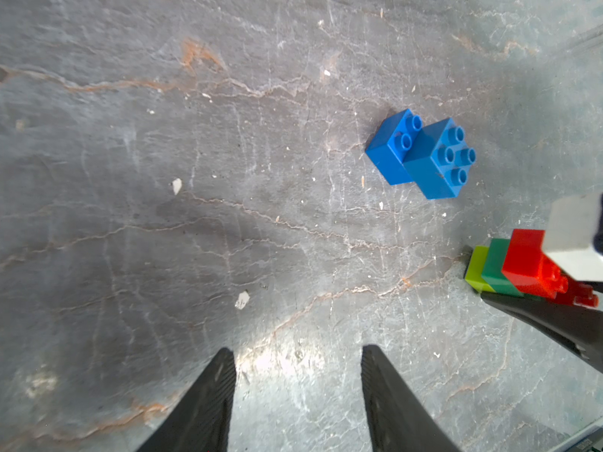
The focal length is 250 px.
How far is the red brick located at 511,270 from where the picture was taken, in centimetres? 17.2 cm
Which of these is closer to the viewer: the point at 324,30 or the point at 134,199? the point at 134,199
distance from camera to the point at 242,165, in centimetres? 12.7 cm
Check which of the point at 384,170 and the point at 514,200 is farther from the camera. the point at 514,200
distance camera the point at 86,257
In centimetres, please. 9.6 cm
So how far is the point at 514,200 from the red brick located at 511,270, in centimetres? 14.1 cm
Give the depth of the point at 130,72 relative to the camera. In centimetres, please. 10.3 cm
